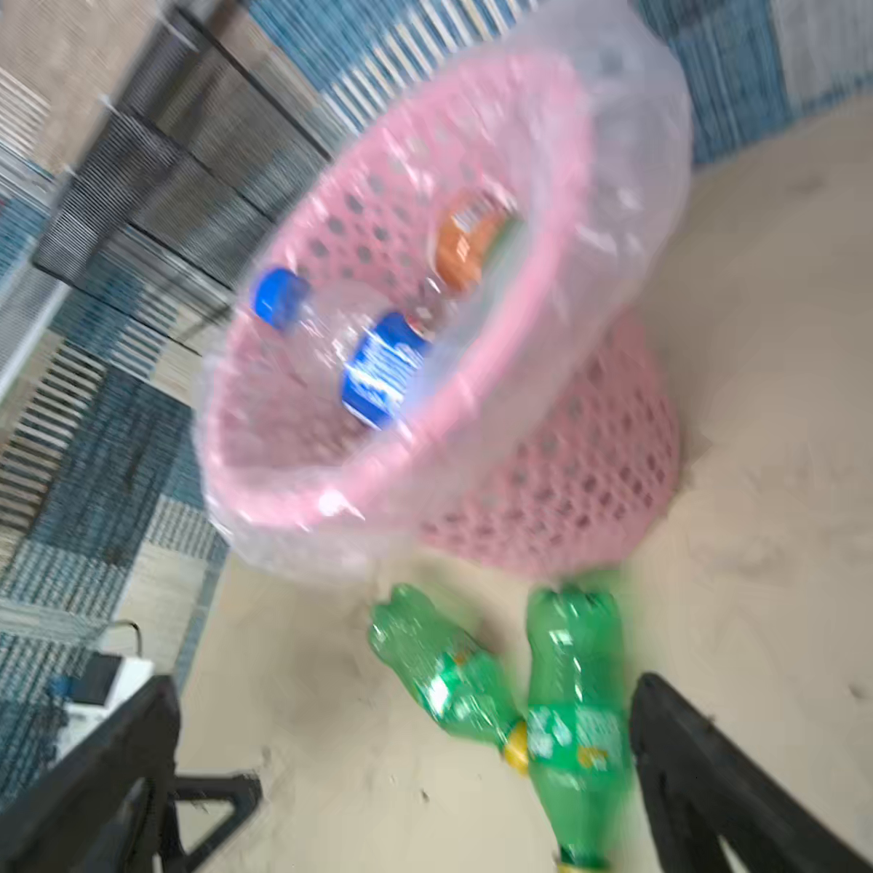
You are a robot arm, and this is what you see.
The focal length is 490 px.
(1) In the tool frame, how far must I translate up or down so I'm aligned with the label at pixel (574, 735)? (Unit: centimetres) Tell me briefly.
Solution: It's 18.6 centimetres down in the gripper's frame.
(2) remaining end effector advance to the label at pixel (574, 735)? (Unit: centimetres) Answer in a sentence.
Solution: Along the tool axis, the label at pixel (574, 735) sits beyond the tool tip by 11.6 centimetres.
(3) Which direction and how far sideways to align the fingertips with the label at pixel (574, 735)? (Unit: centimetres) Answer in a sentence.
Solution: Relative to the jaws, the side-to-side position of the label at pixel (574, 735) is 10.1 centimetres to the right.
